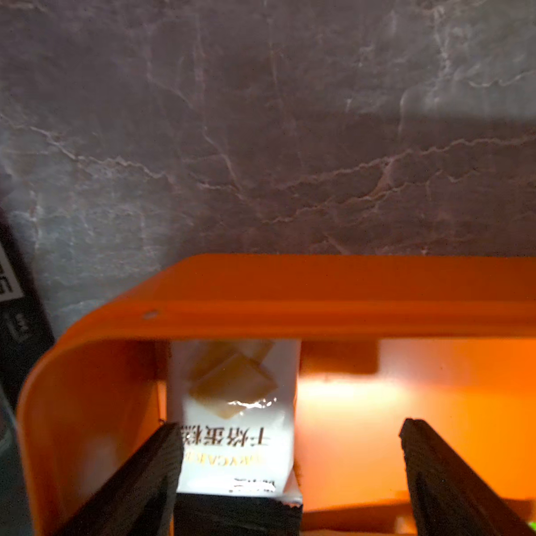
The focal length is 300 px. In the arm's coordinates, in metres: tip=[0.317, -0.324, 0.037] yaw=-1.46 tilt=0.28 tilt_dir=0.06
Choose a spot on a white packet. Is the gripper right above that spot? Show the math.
White packet: at (232, 380)
Where the gripper would land: (292, 420)
Error right in the picture ≈ -0.020 m
Error up in the picture ≈ 0.015 m
Picture right, in the arm's axes = (cos(yaw), sin(yaw)) = (cos(-1.46), sin(-1.46)) = (0.111, -0.994)
Picture up, in the arm's axes = (-sin(yaw), cos(yaw)) = (0.994, 0.111)
Move = error right · picture right + error up · picture up = -0.020 · (0.111, -0.994) + 0.015 · (0.994, 0.111) = (0.013, 0.022) m
Target = tip + move = (0.317, -0.324) + (0.013, 0.022) = (0.330, -0.302) m
Length of the move = √(0.013² + 0.022²) = 0.026 m
Lined up (within 0.02 m)? 0.026 ≥ 0.02, so no
